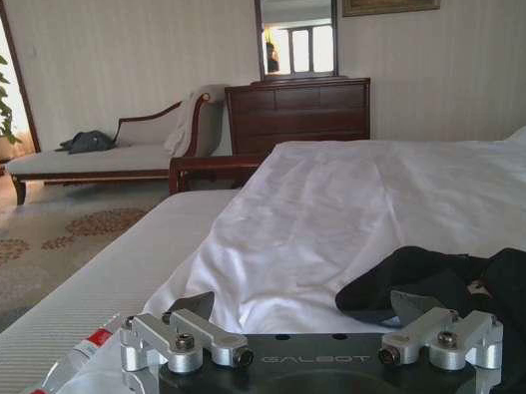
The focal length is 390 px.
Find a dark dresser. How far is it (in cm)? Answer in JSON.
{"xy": [316, 109], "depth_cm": 313.6}
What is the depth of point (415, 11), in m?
3.236
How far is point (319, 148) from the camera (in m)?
1.612
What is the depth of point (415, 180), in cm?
110.6
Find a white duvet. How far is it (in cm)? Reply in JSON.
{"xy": [325, 208], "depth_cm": 92.4}
